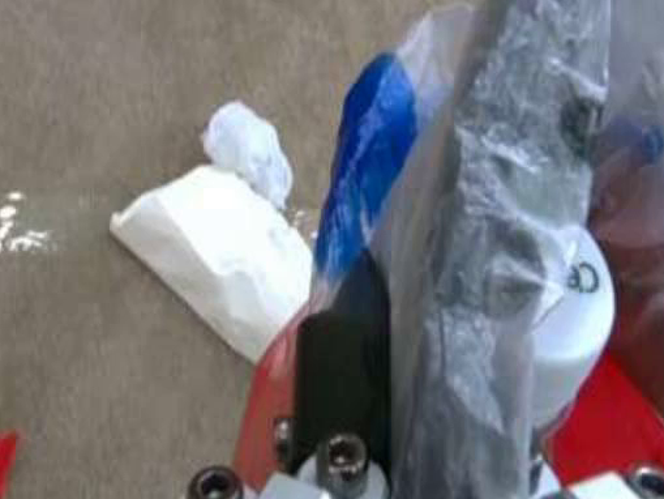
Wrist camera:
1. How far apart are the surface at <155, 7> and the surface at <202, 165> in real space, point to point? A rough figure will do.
My estimate is 15 cm.
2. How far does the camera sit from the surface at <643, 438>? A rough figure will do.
Its depth is about 24 cm.
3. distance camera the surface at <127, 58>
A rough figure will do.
Approximately 61 cm.
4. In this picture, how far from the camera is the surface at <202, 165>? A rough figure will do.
I'd estimate 60 cm.
